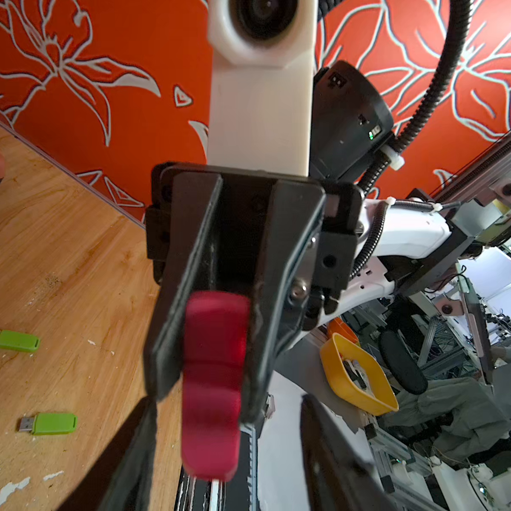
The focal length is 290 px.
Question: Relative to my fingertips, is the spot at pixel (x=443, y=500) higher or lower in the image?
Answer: In the image, the spot at pixel (x=443, y=500) appears lower than the fingertips.

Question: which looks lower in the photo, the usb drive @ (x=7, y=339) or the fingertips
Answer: The fingertips are lower in the photo.

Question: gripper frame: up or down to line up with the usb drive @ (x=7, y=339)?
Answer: Move down.

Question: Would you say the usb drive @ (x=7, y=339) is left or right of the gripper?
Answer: Left.

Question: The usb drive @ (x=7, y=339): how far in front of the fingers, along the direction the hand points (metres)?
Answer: 0.196 m ahead.

